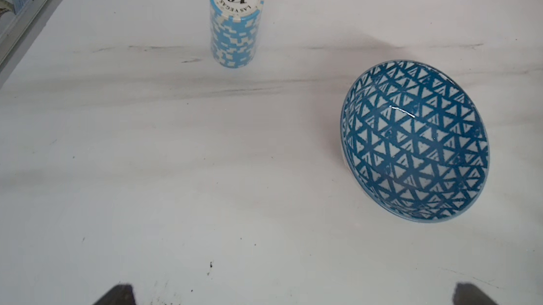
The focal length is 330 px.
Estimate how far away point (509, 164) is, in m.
0.314
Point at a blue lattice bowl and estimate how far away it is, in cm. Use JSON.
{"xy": [415, 143], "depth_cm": 29.0}
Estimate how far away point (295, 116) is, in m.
0.291
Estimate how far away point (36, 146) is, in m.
0.246
